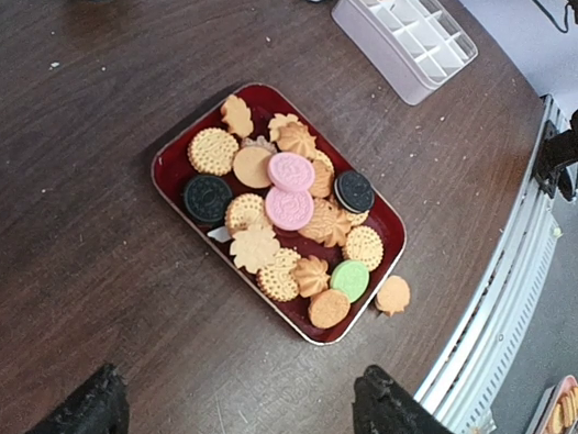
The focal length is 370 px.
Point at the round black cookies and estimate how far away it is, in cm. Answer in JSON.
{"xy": [207, 199], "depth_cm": 32.9}
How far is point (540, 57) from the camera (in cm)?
56.8
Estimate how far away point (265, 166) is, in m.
0.347
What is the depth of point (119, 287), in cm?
30.1
